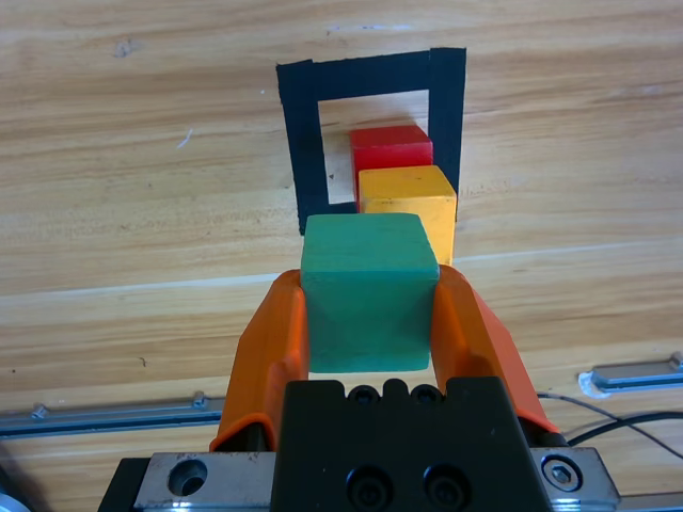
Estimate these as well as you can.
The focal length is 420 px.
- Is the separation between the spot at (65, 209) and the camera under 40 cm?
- Yes.
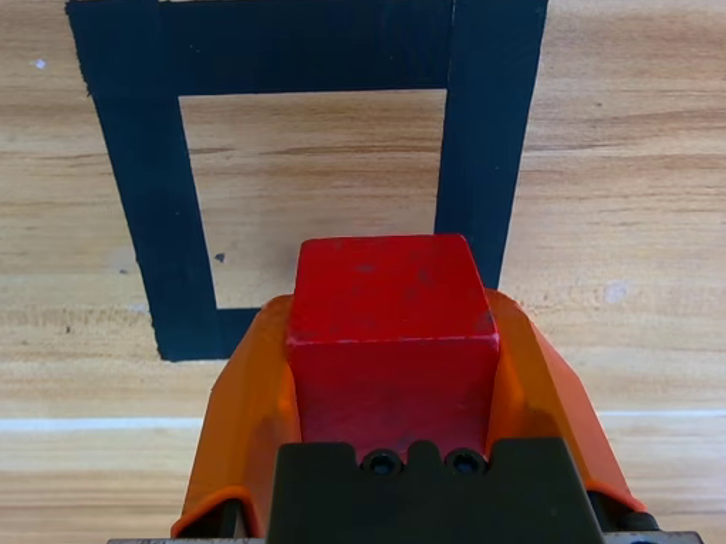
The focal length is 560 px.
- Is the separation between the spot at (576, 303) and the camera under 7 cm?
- No.
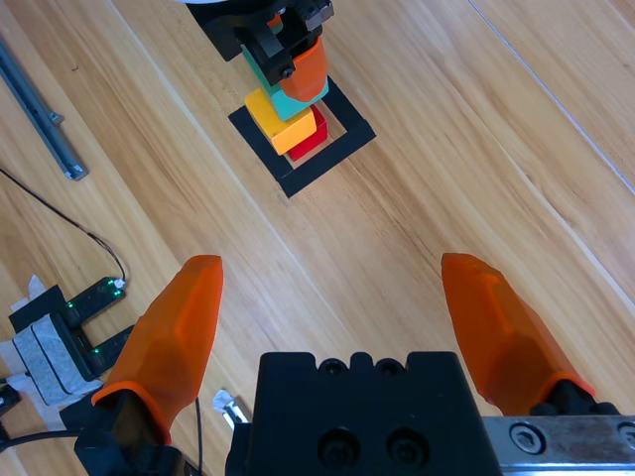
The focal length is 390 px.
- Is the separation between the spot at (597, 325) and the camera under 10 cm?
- No.
